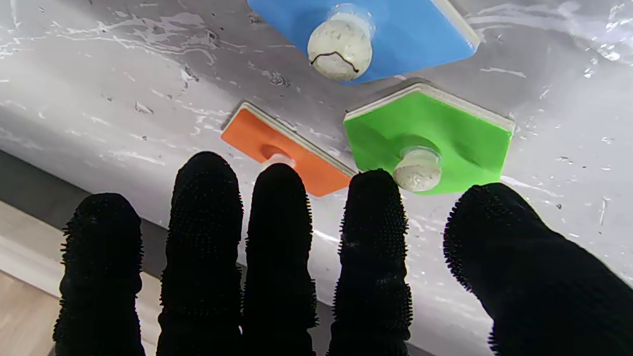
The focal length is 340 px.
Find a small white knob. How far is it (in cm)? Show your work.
Position in the image: (417, 171)
Edge pixels: (413, 191), (424, 147)
Span in the image = sqrt((424 - 413)^2 + (191 - 147)^2) = 45 px
Actual span ≈ 1.4 cm
Depth = focal length * actual span / span in the image = 340 * 1.4 / 45 = 10.6 cm
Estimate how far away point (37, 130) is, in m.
0.26
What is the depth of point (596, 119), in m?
0.08
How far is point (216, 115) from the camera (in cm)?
13.9
